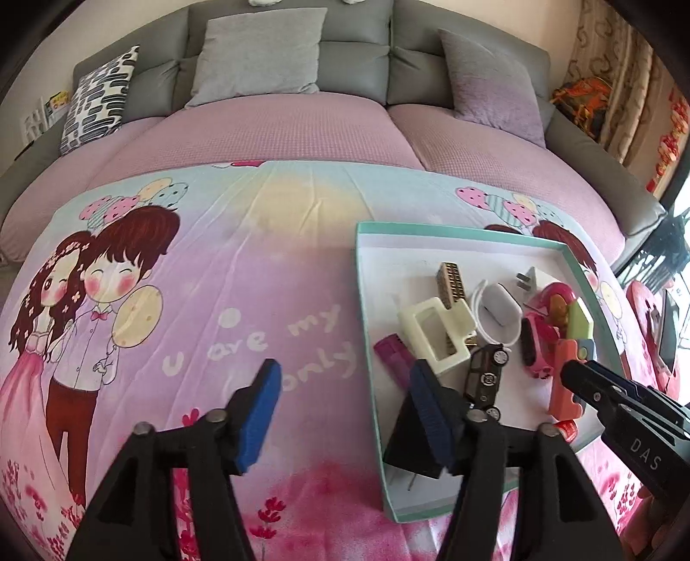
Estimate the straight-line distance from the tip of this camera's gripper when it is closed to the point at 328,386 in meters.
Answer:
0.058

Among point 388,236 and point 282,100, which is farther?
point 282,100

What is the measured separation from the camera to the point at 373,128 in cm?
47.2

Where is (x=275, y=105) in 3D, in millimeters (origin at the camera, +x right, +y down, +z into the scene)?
(-168, -469, 510)

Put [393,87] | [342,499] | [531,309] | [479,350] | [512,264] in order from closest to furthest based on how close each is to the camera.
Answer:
[342,499], [479,350], [531,309], [512,264], [393,87]

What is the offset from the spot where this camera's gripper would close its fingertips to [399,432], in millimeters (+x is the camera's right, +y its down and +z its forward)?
(32, 42, 5)

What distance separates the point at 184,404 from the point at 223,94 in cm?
79.7

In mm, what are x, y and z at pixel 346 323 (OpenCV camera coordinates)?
(2, 21, 209)

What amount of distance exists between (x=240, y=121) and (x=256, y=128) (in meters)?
0.068

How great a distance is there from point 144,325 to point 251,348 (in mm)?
109

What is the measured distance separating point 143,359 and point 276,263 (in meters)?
0.149

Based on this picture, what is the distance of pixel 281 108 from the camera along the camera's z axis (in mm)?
499

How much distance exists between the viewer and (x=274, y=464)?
14.4cm

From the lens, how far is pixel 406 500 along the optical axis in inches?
5.29

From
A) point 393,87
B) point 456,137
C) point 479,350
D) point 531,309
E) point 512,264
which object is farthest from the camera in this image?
point 393,87

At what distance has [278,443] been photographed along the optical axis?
0.153 meters

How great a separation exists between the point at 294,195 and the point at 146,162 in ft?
1.238

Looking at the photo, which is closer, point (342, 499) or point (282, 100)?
point (342, 499)

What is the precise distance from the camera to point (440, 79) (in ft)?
2.044

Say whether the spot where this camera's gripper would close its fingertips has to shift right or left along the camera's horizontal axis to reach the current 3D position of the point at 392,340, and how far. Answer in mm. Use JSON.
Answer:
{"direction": "right", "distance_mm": 35}

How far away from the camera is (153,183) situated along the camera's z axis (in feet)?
0.983

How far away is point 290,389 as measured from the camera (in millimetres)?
176

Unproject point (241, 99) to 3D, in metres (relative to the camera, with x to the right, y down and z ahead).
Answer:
(-0.282, -0.545, 0.541)

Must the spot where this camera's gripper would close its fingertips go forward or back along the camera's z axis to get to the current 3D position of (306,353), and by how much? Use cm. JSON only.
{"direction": "forward", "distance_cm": 6.2}

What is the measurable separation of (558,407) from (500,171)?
47.5 centimetres

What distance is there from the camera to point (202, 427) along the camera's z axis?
0.063 meters

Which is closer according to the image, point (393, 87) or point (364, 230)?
point (364, 230)
